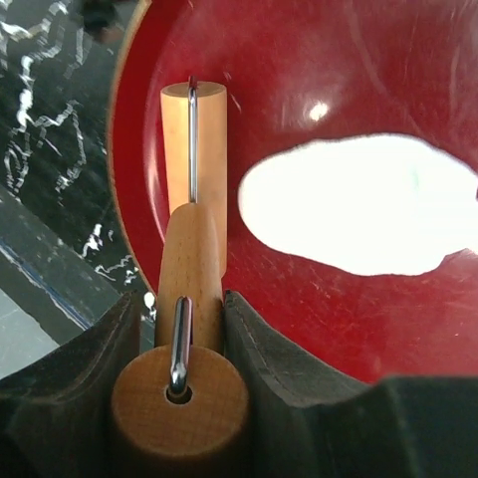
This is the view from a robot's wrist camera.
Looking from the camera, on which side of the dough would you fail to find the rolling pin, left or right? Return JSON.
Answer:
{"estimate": "right"}
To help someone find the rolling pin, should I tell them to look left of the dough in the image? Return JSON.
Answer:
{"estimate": "yes"}
